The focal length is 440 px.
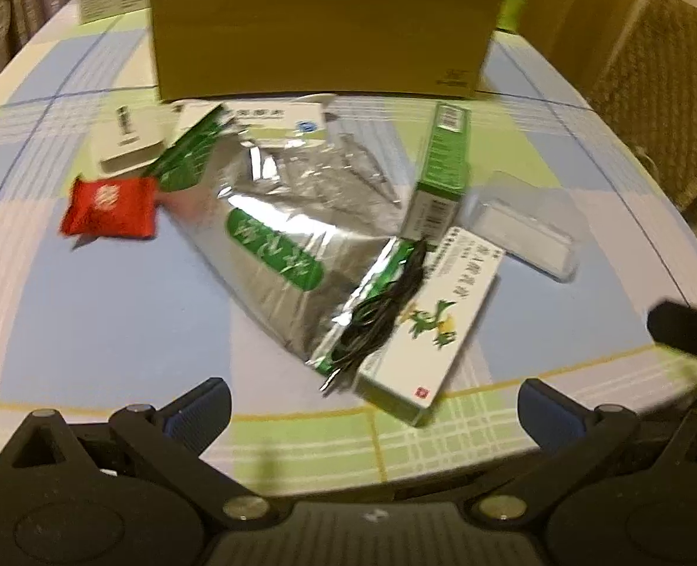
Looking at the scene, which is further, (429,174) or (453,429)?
(429,174)

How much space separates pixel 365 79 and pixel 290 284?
0.274 meters

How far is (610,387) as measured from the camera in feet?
0.818

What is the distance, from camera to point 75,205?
0.249 meters

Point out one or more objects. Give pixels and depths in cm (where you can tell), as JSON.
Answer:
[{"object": "white printed carton", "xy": [431, 324], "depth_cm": 23.4}, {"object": "black cable", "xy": [379, 305]}, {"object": "red sachet", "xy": [108, 207], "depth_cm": 25.7}, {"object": "green label", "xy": [273, 250], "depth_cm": 24.0}]

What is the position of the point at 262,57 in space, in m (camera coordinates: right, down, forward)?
(-0.083, -0.210, 0.368)

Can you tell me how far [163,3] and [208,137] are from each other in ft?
0.560

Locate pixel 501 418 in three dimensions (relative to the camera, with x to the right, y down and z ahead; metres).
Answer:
(0.086, 0.078, 0.232)

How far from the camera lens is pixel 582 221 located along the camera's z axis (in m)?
0.349

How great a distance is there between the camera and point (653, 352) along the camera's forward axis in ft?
0.884

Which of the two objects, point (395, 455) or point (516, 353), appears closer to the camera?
point (395, 455)

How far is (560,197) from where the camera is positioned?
0.366m

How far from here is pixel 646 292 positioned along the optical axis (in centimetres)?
30.5

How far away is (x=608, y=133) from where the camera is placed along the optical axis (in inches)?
18.67

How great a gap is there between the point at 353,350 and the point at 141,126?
24.5cm

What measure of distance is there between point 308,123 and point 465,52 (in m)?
0.198

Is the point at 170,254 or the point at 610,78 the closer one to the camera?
the point at 170,254

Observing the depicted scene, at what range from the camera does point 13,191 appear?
0.289 metres
